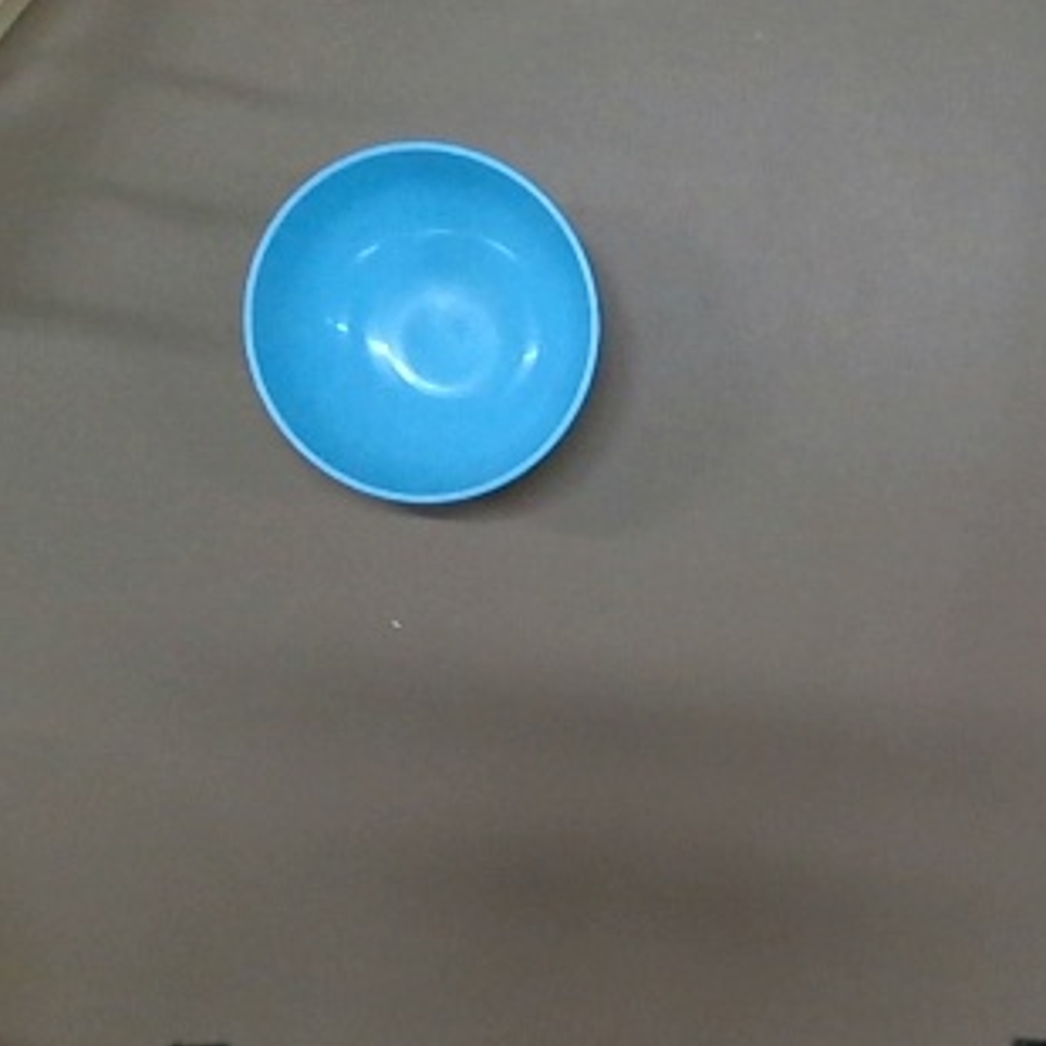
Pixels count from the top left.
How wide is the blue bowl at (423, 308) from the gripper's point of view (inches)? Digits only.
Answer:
5.4
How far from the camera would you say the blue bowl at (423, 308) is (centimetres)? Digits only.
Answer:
52.9
